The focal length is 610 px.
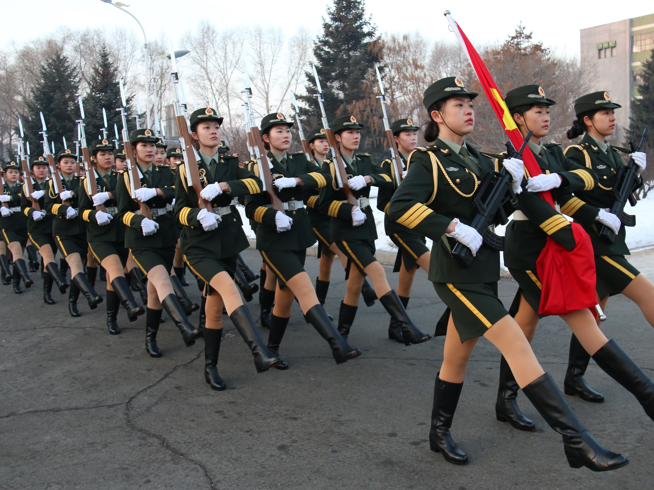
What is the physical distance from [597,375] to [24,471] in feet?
12.3

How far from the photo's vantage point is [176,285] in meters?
6.64

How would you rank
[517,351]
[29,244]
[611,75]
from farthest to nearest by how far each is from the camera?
[611,75], [29,244], [517,351]

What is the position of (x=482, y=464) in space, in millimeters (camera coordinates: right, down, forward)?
(802, 1133, 3135)

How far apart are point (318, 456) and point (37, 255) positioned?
37.0 ft

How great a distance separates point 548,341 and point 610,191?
5.75 feet

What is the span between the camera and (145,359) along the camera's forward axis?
17.7 ft

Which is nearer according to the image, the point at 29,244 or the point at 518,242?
the point at 518,242

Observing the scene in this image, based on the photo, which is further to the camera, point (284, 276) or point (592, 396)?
point (284, 276)

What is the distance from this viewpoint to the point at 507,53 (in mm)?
20798

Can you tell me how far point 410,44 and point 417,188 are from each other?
27918 mm

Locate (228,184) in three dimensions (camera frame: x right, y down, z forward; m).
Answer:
(-0.77, -0.47, 4.77)

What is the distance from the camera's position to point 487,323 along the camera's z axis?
117 inches

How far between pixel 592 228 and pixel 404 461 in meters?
1.91

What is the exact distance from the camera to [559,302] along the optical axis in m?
3.20

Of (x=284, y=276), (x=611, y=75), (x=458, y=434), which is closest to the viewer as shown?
(x=458, y=434)

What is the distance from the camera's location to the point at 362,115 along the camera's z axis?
97.8ft

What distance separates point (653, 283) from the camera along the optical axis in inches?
281

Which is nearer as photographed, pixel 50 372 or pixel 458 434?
pixel 458 434

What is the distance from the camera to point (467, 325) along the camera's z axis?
307 cm

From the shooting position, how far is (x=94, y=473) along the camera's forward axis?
3.22m

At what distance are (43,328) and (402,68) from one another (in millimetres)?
25176

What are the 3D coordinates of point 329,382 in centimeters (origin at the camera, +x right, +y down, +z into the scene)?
(2, 103, 455)
